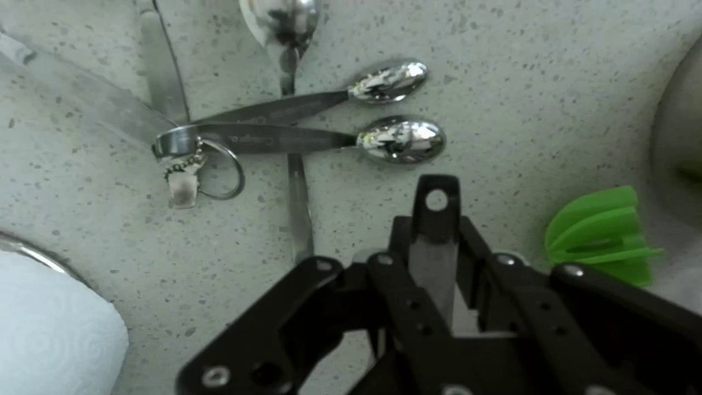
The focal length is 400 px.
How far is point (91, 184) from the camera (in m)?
0.18
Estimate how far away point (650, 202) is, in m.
0.27
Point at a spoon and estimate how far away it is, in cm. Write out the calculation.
Position in the image: (401, 140)
Opposite edges: (156, 140), (446, 140)
Span in the image = 446 - 156 = 290 px
Actual span ≈ 13.6 cm
Distance from the camera = focal length · actual span / span in the image = 400 · 13.6 / 290 = 18.8 cm
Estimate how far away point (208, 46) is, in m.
0.17
